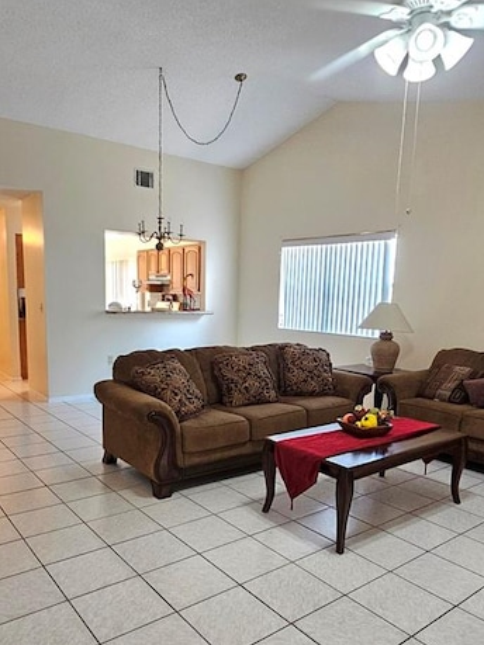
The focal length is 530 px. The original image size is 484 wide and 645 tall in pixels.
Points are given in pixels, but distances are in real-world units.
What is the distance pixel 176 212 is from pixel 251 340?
2.02 meters

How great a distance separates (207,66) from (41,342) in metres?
3.42

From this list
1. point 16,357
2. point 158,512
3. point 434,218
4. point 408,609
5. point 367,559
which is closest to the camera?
point 408,609

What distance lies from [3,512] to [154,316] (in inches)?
154

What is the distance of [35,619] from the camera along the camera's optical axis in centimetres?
207

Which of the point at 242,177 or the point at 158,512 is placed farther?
the point at 242,177

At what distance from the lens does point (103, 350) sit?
6397mm

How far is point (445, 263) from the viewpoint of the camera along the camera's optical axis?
523 cm

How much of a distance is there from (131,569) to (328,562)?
1.00 metres

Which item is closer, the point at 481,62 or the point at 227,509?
the point at 227,509

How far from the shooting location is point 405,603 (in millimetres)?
2253

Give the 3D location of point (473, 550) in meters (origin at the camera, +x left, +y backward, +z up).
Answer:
(-1.28, -2.79, -1.27)

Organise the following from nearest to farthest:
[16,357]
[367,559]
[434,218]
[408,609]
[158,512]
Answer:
[408,609] < [367,559] < [158,512] < [434,218] < [16,357]

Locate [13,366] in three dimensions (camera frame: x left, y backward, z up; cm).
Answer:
(324, -738, -66)

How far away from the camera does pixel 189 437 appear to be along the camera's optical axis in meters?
3.40

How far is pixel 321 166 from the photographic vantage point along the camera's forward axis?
256 inches

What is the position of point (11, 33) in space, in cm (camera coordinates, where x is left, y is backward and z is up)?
(177, -430, 218)

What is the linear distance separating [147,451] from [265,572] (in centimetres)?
126

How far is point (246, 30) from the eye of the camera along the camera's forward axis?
14.1 feet

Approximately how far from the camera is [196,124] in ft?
20.4

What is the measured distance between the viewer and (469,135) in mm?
5066

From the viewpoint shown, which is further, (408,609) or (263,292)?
(263,292)

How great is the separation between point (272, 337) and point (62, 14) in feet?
14.2
